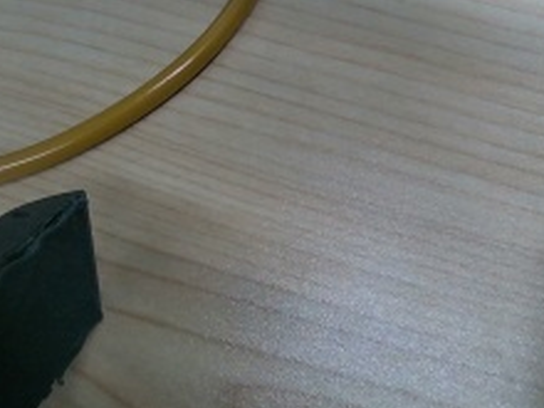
estimated depth of the light wooden tabletop @ [476, 102]:
5 inches.
the stand @ [97, 129] distance to camera:
5 inches.
camera-to-point at [337, 13] distance:
6 inches.
